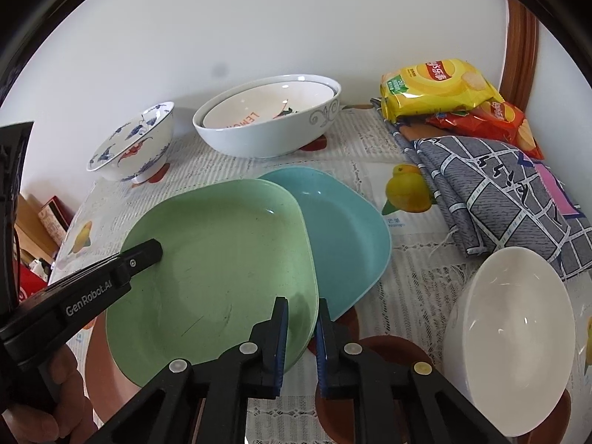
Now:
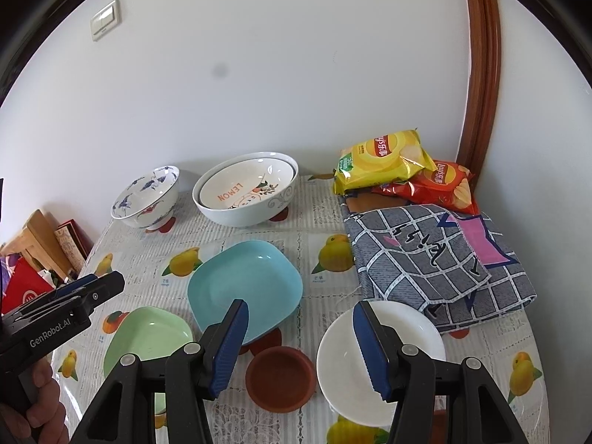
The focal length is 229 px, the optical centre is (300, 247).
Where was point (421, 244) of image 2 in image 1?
[509, 182]
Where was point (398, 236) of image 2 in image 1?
[484, 168]
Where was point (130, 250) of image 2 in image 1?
[112, 211]
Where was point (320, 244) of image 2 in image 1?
[385, 176]
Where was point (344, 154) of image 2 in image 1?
[391, 77]
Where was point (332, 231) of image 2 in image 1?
[393, 162]
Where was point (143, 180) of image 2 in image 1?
[128, 126]
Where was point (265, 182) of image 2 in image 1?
[289, 110]
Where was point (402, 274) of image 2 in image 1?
[523, 211]
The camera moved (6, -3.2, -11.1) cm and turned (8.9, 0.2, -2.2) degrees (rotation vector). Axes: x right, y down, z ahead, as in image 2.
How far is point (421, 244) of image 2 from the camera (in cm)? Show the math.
Same point in image 1: (509, 182)
Lens distortion: too large to triangulate
Depth by eye: about 27.8 cm
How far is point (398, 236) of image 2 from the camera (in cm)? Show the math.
Same point in image 1: (484, 168)
Lens distortion: too large to triangulate
Depth by eye: about 29.0 cm
